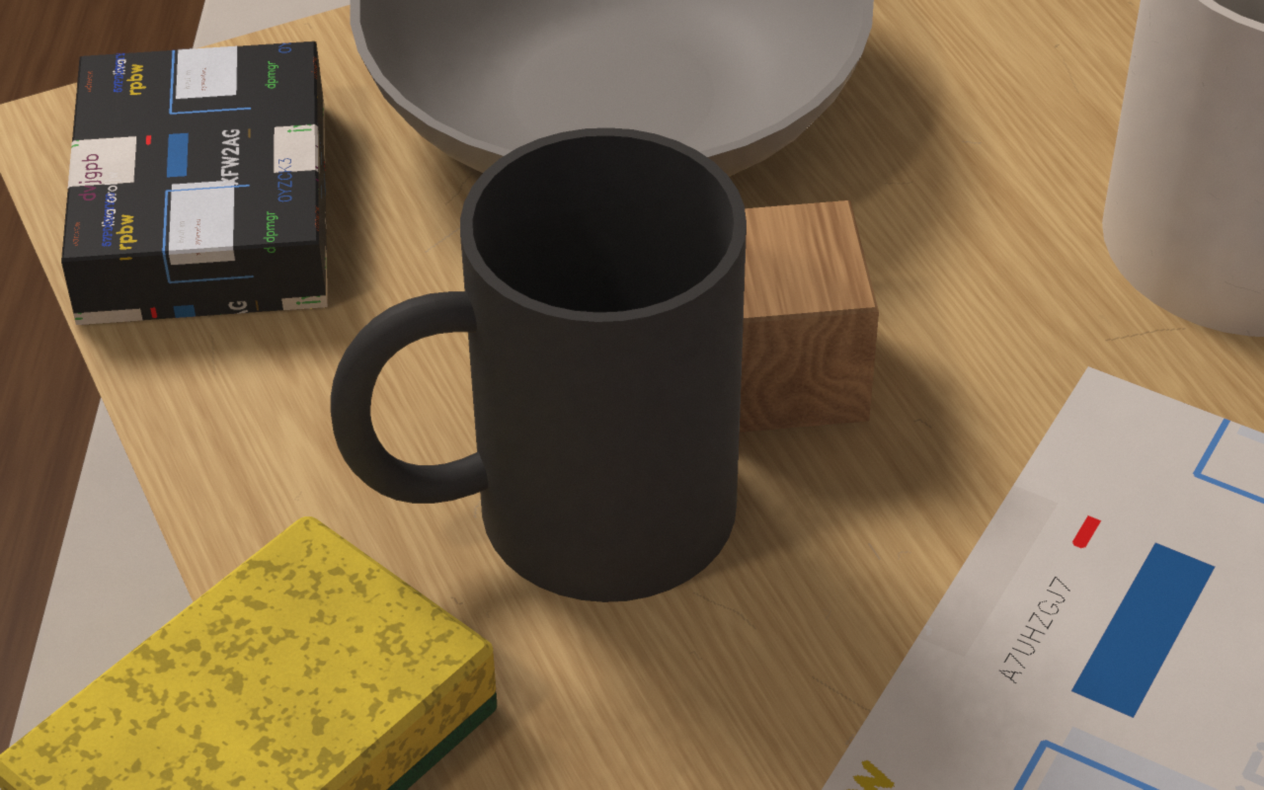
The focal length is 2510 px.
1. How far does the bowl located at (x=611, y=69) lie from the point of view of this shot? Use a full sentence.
The camera sees the bowl located at (x=611, y=69) at a depth of 79.1 cm.
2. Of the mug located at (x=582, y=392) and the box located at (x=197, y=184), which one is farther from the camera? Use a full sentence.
Of the box located at (x=197, y=184) and the mug located at (x=582, y=392), the one sitting further away is the box.
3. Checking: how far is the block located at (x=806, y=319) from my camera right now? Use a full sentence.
The block located at (x=806, y=319) appears at a camera distance of 65.8 cm.
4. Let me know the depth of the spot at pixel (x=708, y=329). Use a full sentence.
In this image, the depth of the spot at pixel (x=708, y=329) is roughly 59.1 cm.
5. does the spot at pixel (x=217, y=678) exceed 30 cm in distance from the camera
yep
